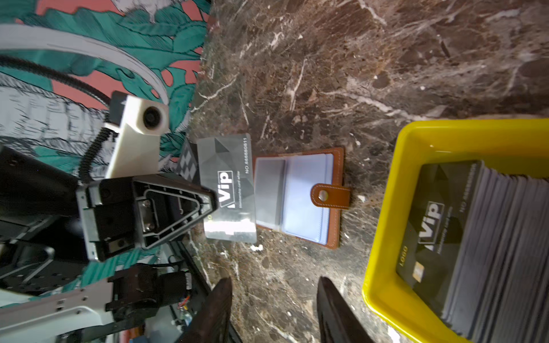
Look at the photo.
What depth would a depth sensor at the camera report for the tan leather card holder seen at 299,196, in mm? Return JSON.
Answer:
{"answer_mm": 244}
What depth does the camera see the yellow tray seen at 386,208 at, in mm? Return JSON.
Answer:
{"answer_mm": 141}
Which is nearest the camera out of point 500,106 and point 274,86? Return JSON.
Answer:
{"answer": "point 500,106"}
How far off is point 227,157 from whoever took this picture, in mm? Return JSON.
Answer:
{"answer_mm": 164}
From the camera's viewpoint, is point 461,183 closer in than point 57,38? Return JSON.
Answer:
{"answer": true}
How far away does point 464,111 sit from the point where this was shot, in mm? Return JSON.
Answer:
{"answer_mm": 147}
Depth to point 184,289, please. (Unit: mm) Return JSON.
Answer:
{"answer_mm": 429}
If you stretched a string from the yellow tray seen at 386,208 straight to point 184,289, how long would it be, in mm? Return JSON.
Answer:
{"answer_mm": 455}
